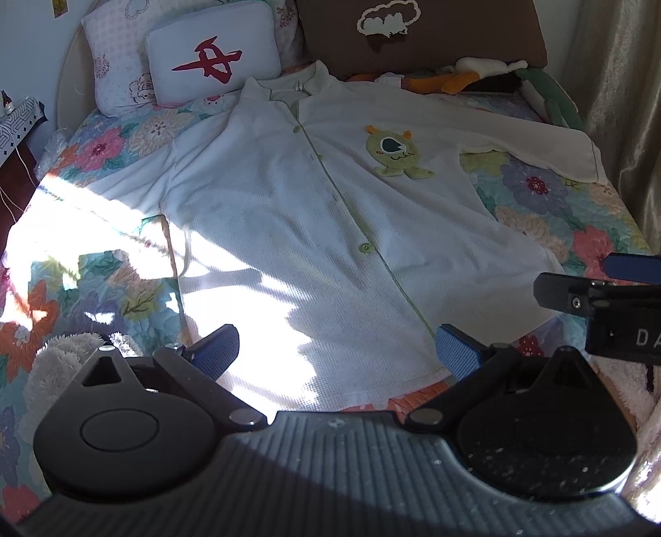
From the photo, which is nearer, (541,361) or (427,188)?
(541,361)

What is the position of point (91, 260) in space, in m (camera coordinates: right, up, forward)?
(-0.404, -0.009, 0.398)

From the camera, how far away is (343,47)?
1.995 ft

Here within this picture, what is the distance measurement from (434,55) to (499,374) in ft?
2.524

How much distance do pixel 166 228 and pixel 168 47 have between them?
0.498 metres

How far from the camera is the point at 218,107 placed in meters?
0.621

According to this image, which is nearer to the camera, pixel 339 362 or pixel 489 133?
pixel 339 362

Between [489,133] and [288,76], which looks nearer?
[489,133]

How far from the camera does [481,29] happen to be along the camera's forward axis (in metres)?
0.541

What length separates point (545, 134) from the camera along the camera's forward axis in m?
0.536

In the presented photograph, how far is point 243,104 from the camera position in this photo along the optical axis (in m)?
0.576

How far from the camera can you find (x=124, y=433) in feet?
0.149

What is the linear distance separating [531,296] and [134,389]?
1.393ft

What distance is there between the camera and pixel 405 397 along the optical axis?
0.936 ft

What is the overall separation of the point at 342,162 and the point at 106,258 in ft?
1.386

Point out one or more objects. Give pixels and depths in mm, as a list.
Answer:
- floral bedspread (95, 285): 369 mm
- white button-up pyjama shirt (310, 231): 412 mm

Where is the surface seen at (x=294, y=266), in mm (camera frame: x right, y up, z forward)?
(-49, -14, 383)

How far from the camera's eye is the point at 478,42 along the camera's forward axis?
56.8 centimetres
